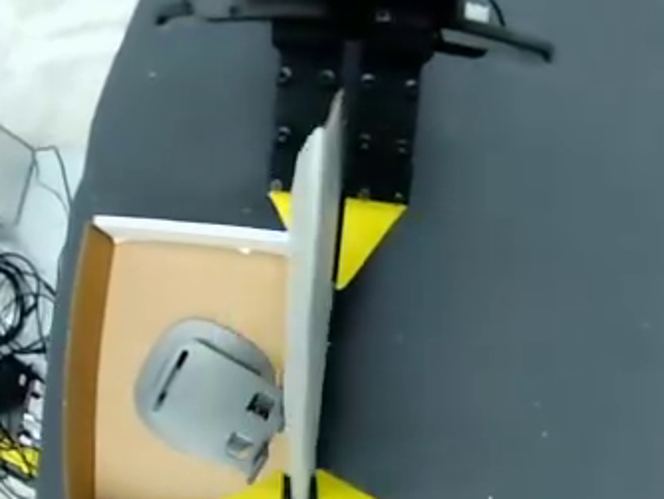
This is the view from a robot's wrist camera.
- Could you estimate how far the stand at x=201, y=390 is from the camera (m)?
= 0.224
- What's the range from the camera to the surface at x=24, y=126 (m)?
= 1.038
- Between the surface at x=307, y=28 and the stand at x=201, y=390, how far is it (m)?
= 0.197
- Can you tell how far the surface at x=307, y=28 is from the camera (m)?
= 0.124
- How much distance lies between the surface at x=404, y=132 and the surface at x=24, y=126, point to point (m)?
= 1.402
- i need the depth for the surface at x=549, y=275
Report lengths in m.
= 0.277
- Give me the direct distance from the surface at x=446, y=342 to the surface at x=448, y=484. Report lengths in m.
= 0.098
